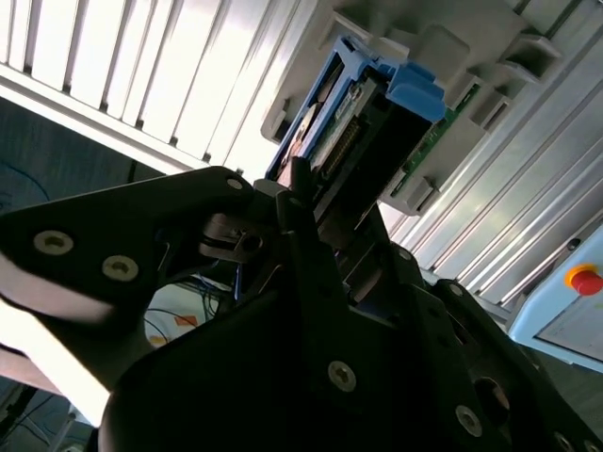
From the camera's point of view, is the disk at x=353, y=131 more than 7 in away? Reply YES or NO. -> NO.
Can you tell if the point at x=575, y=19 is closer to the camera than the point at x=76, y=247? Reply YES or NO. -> NO.
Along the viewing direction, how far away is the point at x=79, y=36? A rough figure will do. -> Around 14 in.
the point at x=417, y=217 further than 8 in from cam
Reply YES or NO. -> YES.
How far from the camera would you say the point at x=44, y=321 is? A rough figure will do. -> Around 3 in.
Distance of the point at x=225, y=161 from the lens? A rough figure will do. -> Around 17 in.
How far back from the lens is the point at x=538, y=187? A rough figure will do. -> Around 17 in.
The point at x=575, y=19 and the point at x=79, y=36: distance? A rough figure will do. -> Around 18 in.
